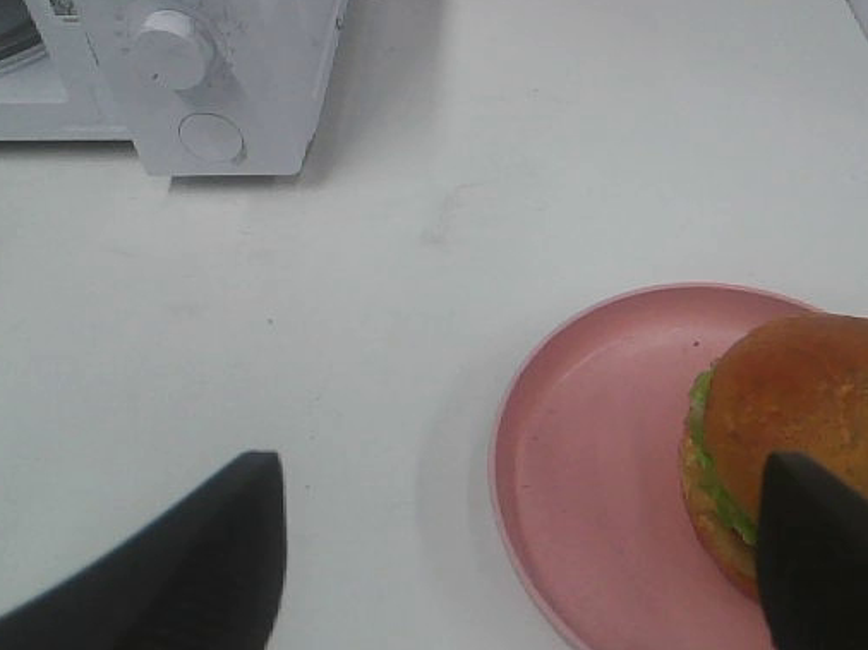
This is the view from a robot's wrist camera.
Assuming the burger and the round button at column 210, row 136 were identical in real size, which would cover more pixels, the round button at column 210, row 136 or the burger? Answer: the burger
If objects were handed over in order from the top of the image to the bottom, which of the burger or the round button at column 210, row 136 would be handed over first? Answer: the round button
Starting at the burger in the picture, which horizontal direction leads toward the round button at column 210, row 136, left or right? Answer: left
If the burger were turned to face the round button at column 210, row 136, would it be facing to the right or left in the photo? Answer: left
